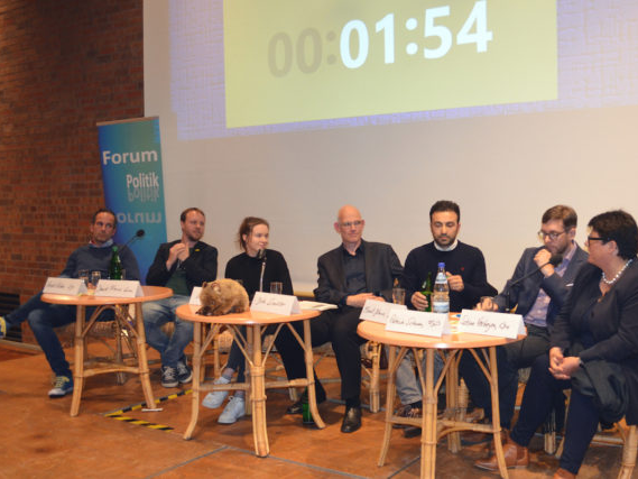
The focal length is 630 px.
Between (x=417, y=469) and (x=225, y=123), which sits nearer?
(x=417, y=469)

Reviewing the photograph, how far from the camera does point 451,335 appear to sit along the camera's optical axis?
2.45m

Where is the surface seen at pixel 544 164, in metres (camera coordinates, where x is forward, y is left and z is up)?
(3.78, -1.36, 0.45)

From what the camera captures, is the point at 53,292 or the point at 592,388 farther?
the point at 53,292

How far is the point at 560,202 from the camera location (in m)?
3.75

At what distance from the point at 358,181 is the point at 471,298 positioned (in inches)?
60.2

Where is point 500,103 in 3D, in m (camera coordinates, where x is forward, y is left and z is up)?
(3.89, -1.13, 0.84)

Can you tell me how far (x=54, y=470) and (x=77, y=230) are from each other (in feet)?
12.6

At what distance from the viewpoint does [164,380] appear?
4115 millimetres

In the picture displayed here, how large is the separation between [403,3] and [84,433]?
3236 millimetres

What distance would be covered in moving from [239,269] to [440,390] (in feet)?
4.35

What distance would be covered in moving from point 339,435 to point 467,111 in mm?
2166

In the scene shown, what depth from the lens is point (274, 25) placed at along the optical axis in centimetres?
479

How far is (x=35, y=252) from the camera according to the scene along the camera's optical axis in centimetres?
668

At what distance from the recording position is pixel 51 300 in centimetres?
359

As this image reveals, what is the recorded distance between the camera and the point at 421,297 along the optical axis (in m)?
2.94

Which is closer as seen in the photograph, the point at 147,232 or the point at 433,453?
the point at 433,453

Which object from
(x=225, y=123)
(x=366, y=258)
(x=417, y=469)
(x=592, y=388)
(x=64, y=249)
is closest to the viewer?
(x=592, y=388)

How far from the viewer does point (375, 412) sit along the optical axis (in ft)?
11.6

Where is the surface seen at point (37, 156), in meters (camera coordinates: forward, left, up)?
(6.60, 2.92, 0.86)

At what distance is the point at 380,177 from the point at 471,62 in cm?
98

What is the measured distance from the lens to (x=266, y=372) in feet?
13.5

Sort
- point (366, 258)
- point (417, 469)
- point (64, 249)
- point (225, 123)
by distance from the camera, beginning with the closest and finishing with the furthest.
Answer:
1. point (417, 469)
2. point (366, 258)
3. point (225, 123)
4. point (64, 249)
